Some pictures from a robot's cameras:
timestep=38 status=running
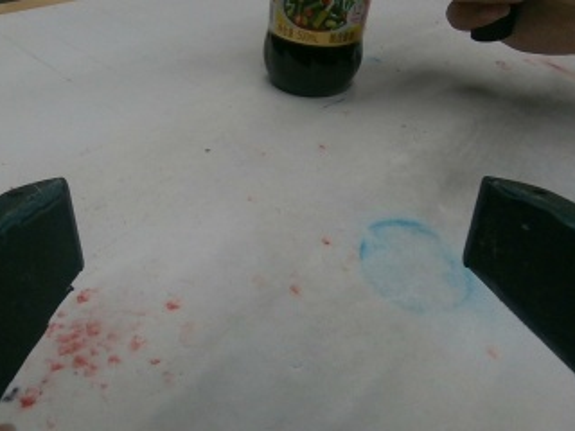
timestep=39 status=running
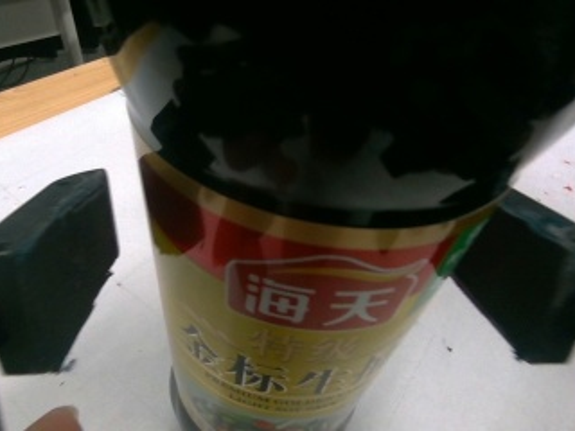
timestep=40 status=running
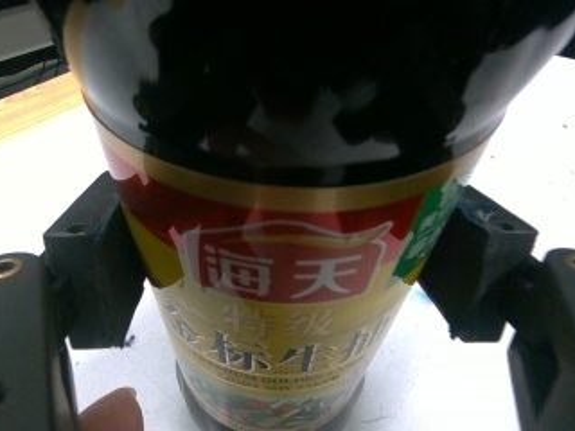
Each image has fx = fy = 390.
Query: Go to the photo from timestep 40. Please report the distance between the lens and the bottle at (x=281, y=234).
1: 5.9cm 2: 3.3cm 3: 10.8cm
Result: 1
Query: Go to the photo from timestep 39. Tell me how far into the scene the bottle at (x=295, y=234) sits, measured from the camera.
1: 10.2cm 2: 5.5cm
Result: 2
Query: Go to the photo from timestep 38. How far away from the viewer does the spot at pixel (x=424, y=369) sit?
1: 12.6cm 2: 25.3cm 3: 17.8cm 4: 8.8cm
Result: 3
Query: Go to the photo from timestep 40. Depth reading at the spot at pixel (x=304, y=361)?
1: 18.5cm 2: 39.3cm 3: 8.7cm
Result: 3
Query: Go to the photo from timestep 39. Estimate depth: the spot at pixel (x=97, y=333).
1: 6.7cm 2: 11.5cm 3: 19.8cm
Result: 3
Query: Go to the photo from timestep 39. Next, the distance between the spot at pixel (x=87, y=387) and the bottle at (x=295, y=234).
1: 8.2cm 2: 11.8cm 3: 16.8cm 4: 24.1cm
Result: 3
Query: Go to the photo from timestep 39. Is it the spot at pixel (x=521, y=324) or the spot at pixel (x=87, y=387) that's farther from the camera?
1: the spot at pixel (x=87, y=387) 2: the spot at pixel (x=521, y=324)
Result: 1
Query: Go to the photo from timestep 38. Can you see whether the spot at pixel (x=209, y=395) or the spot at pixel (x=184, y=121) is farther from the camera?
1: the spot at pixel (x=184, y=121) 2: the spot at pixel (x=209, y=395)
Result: 1
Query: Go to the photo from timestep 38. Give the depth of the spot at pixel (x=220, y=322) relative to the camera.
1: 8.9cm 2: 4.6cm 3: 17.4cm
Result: 3
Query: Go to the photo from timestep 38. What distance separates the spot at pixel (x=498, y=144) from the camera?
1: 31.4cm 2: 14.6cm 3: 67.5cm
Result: 1
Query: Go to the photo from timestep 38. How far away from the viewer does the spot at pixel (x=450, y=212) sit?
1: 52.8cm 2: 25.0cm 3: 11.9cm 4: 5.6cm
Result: 2
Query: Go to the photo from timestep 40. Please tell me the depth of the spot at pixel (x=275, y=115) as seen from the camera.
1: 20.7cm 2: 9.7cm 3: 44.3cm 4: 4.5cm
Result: 4
